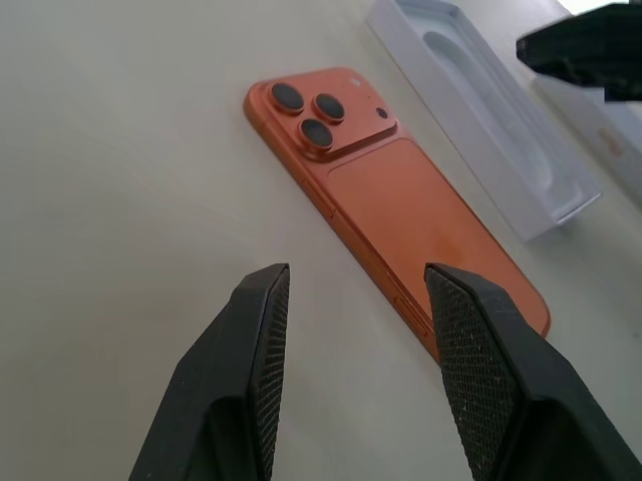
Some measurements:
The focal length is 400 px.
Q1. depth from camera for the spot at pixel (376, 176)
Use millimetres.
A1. Maybe 179 mm.

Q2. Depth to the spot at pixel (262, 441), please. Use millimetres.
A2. Approximately 65 mm.

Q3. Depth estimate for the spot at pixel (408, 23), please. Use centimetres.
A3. Close to 25.6 cm.

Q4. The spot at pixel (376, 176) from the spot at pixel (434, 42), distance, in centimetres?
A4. ~18.2 cm

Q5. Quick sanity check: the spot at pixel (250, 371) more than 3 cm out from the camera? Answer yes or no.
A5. yes

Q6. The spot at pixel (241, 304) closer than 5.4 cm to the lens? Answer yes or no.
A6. no

